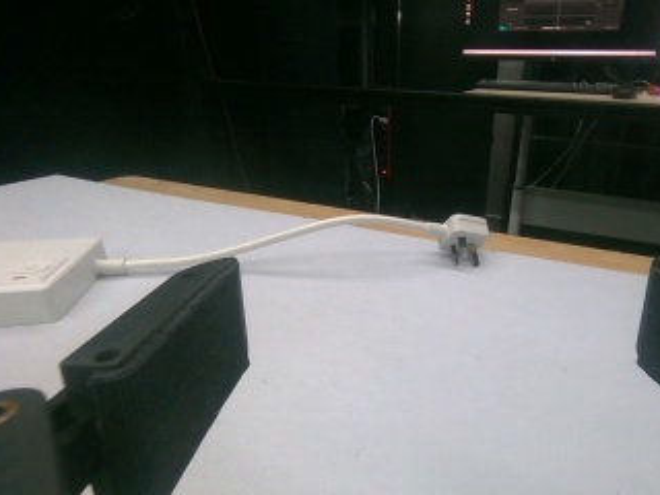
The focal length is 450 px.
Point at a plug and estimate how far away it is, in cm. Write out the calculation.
Position in the image: (463, 236)
Endpoints: (459, 263), (465, 216)
Size in pixels = √((465 − 459)² + (263 − 216)²) = 47 px
True size ≈ 3.9 cm
Depth = focal length × true size / size in pixels = 450 × 3.9 / 47 = 37.3 cm
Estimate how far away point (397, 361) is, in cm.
25.1
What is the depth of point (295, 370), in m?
0.24
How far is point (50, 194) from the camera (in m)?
0.53
